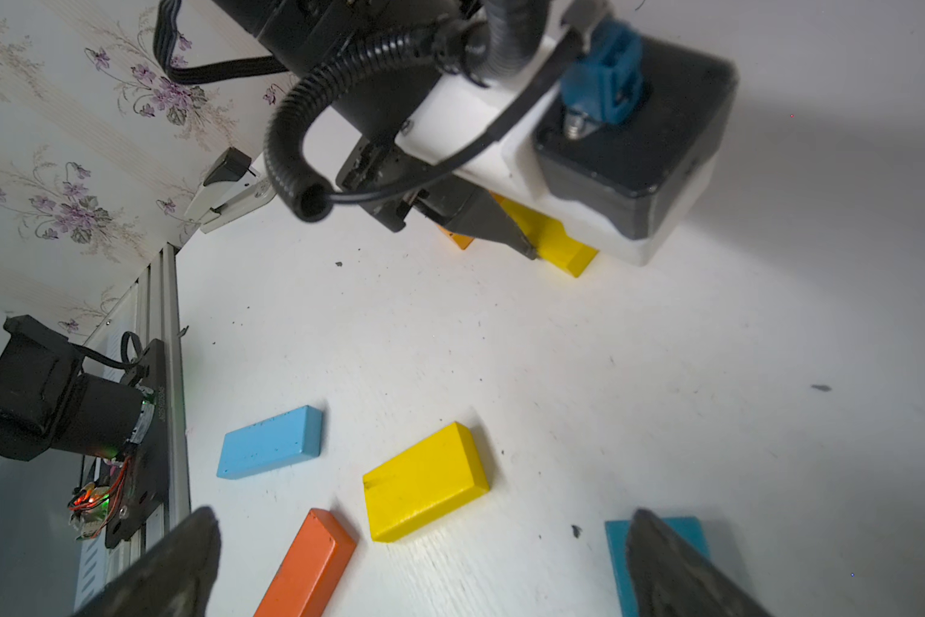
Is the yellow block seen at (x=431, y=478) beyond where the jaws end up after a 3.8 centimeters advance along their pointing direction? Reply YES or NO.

YES.

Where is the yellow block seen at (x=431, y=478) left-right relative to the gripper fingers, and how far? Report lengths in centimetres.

About 0.8 centimeters to the right.

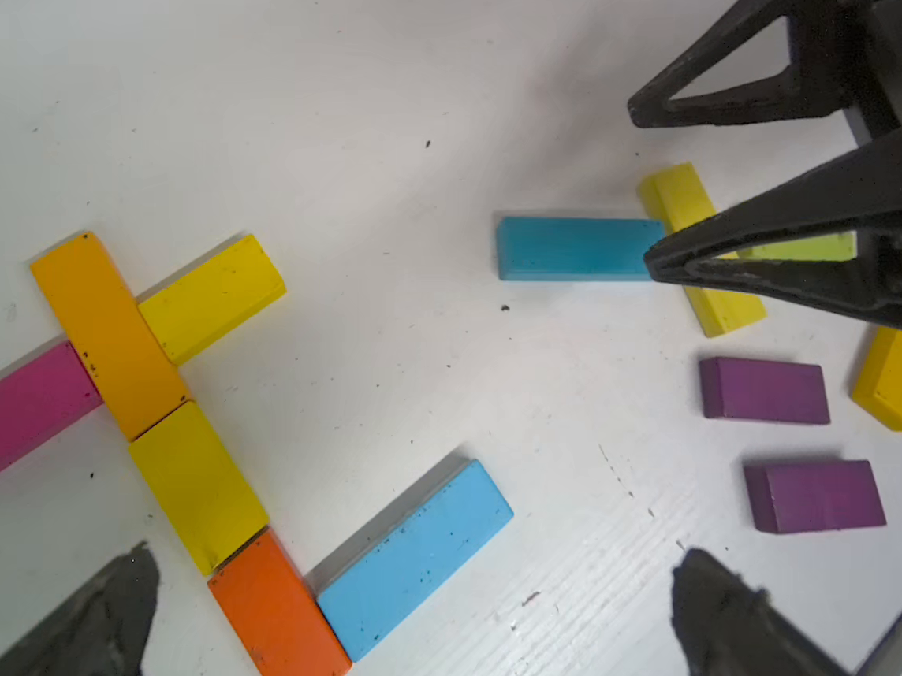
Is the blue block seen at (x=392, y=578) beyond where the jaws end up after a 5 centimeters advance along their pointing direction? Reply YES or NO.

YES.

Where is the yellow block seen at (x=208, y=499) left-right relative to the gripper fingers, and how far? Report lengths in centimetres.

About 8.6 centimeters to the left.

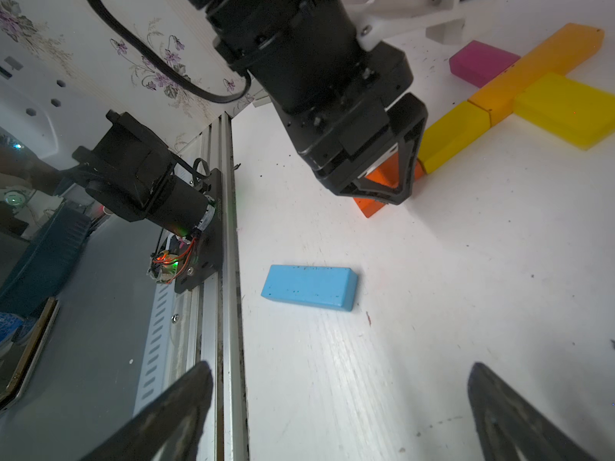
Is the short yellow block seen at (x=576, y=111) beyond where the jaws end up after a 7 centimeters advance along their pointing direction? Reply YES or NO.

YES.

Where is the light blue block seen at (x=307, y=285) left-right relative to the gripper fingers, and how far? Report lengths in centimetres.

About 2.3 centimeters to the left.

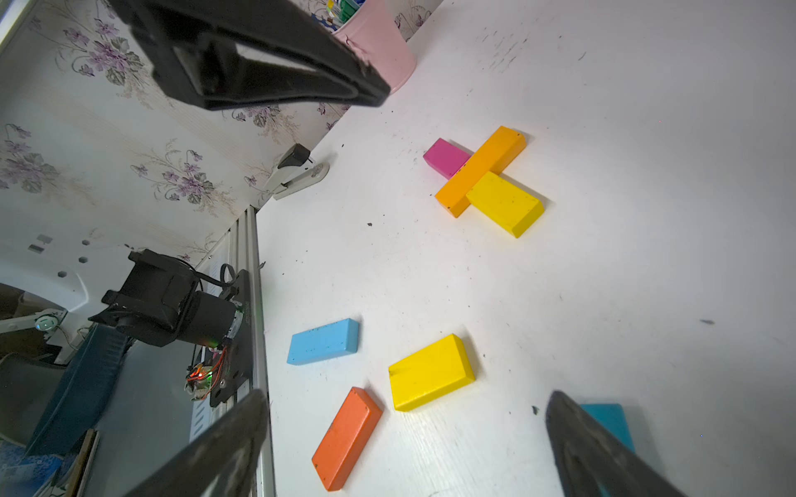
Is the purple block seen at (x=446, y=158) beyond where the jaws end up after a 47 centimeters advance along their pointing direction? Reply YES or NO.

NO.

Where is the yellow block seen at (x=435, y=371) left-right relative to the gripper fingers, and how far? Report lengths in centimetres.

About 2.4 centimeters to the right.

